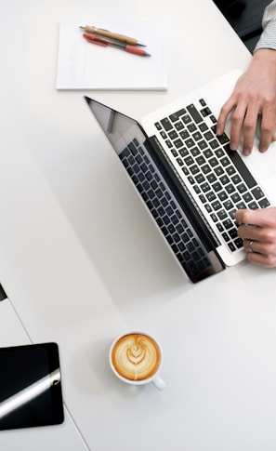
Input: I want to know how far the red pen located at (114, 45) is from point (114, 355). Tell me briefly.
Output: 0.58m or so.
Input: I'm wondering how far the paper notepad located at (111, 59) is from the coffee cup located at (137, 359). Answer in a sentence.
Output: They're about 0.56m apart.
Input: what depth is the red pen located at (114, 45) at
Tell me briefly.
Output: 1.34m.
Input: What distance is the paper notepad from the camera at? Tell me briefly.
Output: About 1.33m.
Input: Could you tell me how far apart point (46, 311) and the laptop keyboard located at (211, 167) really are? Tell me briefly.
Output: Around 0.39m, point to point.
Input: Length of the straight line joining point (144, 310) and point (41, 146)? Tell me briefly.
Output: 0.36m
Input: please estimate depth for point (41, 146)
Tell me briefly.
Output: Close to 1.31m.
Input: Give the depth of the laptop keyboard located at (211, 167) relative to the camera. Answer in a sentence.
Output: I'd say 1.25m.
